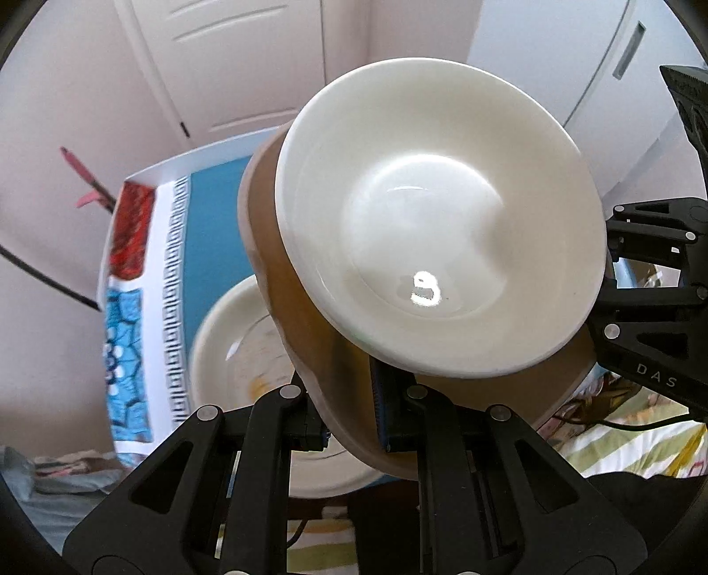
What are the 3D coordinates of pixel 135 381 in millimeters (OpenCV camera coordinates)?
(-235, 111, 210)

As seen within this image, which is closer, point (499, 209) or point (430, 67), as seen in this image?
point (430, 67)

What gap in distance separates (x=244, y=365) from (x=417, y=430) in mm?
187

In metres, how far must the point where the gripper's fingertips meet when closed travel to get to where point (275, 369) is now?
0.115

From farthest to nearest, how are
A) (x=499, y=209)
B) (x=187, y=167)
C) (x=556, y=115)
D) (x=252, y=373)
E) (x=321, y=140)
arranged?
(x=556, y=115) > (x=187, y=167) > (x=252, y=373) > (x=499, y=209) > (x=321, y=140)

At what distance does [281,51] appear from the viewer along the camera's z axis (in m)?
0.764

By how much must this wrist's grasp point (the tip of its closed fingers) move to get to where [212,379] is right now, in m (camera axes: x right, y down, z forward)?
(-0.119, 0.049, 0.068)

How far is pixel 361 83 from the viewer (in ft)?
0.266

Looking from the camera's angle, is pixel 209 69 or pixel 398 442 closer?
pixel 398 442

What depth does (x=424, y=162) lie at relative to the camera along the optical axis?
11.8 centimetres

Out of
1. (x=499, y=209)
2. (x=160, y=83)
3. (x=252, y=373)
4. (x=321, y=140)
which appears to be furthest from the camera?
(x=160, y=83)

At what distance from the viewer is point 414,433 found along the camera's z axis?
66 millimetres

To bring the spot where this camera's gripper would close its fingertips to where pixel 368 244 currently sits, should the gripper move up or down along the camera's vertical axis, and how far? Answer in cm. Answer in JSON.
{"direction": "up", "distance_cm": 5.0}

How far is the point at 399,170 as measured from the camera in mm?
119

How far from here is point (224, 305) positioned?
0.700 ft

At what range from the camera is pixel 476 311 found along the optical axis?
11.3 cm

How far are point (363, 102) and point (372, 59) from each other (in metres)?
1.137

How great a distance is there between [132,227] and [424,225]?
34.7 cm

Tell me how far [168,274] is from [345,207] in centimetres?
24.5

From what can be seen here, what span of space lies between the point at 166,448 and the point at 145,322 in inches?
9.99

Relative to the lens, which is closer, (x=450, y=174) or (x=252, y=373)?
(x=450, y=174)

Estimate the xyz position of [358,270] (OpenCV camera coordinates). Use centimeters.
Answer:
(0.3, -0.4, 11.3)

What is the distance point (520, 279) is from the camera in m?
0.110

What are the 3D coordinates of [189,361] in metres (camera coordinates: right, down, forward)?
(-0.162, 0.081, 0.227)

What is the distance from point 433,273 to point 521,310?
0.144ft

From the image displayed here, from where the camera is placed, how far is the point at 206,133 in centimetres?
104.7

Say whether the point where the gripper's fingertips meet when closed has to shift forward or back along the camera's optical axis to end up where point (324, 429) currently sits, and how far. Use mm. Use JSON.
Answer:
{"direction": "back", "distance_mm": 61}
